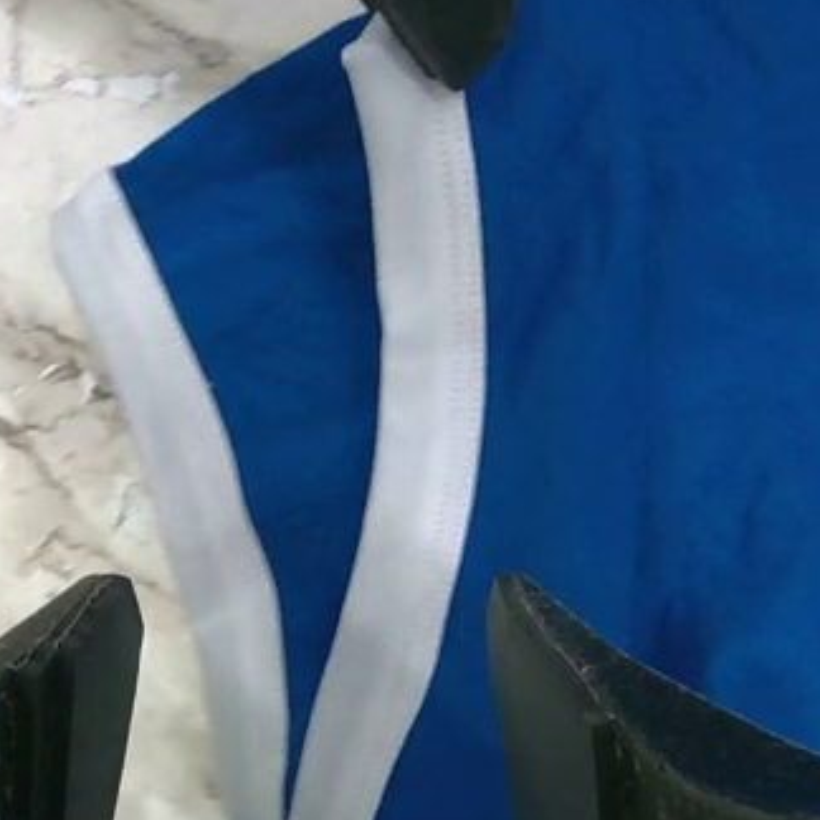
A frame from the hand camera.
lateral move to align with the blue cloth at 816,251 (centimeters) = right: 9.6
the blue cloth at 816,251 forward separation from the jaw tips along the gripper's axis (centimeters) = 7.4
